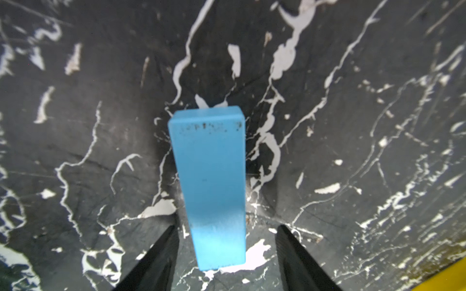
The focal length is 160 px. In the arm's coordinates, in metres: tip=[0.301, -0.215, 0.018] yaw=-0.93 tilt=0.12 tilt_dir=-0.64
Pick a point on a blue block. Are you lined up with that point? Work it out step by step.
Blue block: at (209, 176)
Spot straight below the gripper: (228, 233)
Error right in the image: about -0.008 m
Error up in the image: about 0.046 m
Image right, in the arm's axes = (cos(yaw), sin(yaw)) = (cos(-0.93), sin(-0.93)) = (0.598, -0.802)
Image up, in the arm's axes = (-sin(yaw), cos(yaw)) = (0.802, 0.598)
Move = error right * image right + error up * image up = -0.008 * (0.598, -0.802) + 0.046 * (0.802, 0.598) = (0.032, 0.034) m
Goal = tip + move = (0.301, -0.215) + (0.032, 0.034) = (0.333, -0.181) m
Distance to move = sqrt(0.032^2 + 0.034^2) = 0.047 m
Lined up (within 0.02 m)? 0.047 >= 0.02, so no
